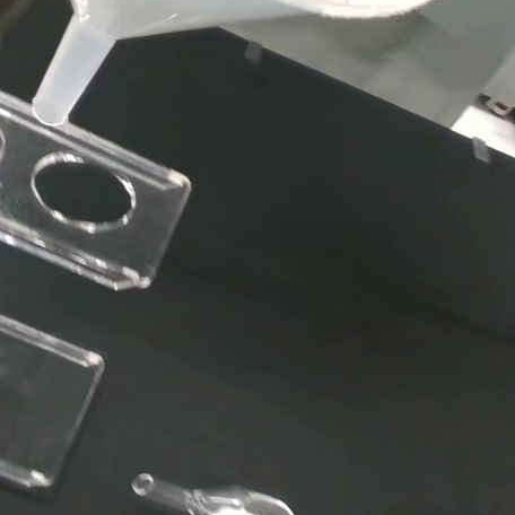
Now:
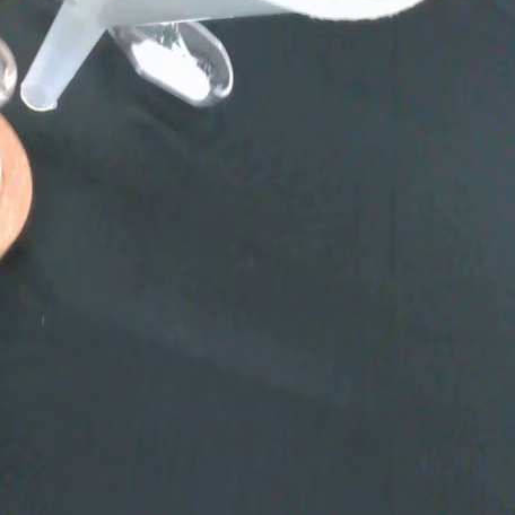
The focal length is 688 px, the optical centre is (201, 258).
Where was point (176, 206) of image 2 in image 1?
out of view
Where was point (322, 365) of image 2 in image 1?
out of view
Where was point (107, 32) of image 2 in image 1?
[191, 506]
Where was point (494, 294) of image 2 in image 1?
out of view
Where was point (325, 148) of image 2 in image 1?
out of view
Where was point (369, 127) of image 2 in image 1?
out of view
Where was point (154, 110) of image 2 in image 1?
out of view
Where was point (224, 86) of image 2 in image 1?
out of view
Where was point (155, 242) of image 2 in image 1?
out of view
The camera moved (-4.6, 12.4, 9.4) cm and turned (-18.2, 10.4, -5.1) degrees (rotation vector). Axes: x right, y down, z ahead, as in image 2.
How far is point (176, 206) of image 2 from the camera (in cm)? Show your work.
In image 1: out of view, so can't triangulate
Depth by eye ≈ 33.6 cm
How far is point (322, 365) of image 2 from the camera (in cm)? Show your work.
In image 1: out of view, so can't triangulate
Depth by eye ≈ 35.1 cm
